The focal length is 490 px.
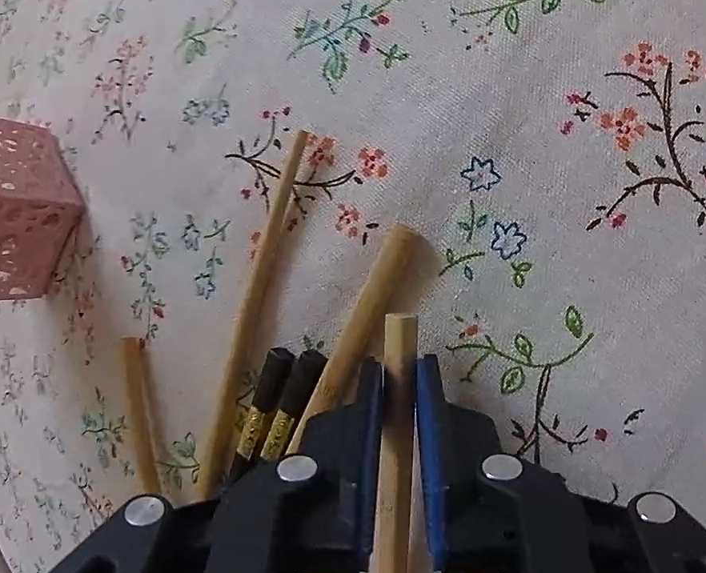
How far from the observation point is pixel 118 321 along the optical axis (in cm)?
19.5

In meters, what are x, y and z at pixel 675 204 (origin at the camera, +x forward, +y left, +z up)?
(0.099, -0.077, 0.019)

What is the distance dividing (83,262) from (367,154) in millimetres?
154

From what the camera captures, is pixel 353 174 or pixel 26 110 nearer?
pixel 353 174

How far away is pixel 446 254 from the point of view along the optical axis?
12.8cm

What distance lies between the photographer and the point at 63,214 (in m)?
0.206

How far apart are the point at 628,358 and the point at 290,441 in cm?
10.0

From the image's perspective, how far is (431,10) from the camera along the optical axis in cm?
12.7

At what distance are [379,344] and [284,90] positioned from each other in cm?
8.7

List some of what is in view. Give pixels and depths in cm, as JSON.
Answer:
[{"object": "floral tablecloth", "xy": [567, 3], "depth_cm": 10.8}]

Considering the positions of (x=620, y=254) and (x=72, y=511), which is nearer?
(x=620, y=254)

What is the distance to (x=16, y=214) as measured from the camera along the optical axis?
7.24 inches

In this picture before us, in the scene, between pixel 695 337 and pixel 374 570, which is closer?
pixel 695 337

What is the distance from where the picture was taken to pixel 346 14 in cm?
14.1

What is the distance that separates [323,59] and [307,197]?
1.77 inches

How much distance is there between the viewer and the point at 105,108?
0.203 meters

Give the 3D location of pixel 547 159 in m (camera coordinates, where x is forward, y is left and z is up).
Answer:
(0.114, -0.049, 0.032)

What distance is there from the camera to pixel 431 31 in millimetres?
128
